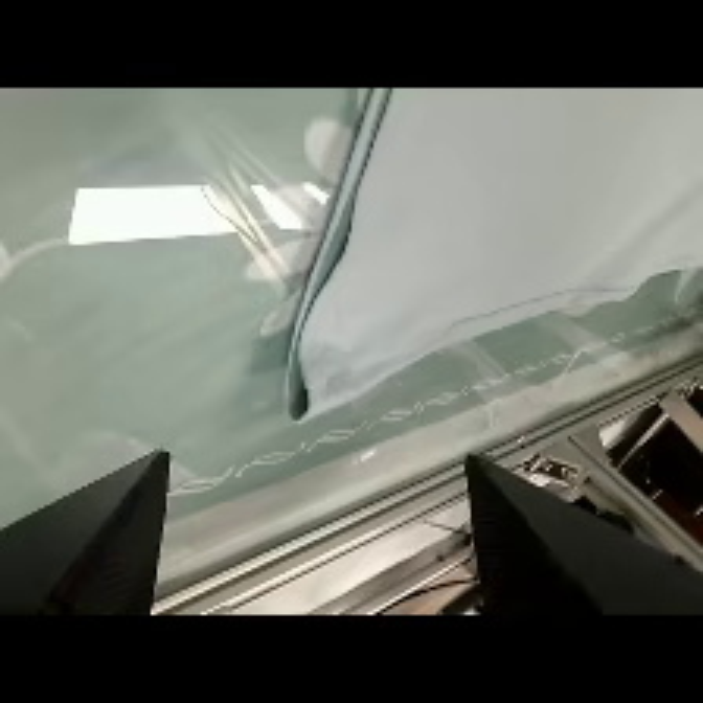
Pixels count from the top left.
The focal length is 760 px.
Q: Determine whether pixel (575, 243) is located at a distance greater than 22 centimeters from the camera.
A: yes
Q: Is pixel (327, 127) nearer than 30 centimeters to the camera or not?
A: yes
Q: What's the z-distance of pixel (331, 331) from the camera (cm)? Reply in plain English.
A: The depth is 26.7 centimeters.
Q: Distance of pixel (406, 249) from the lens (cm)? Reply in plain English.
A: Estimated at 26.3 centimeters.
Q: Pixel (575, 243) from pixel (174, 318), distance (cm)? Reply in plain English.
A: About 20.9 centimeters apart.
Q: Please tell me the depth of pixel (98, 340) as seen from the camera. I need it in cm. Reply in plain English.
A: Looks like 20.2 centimeters.
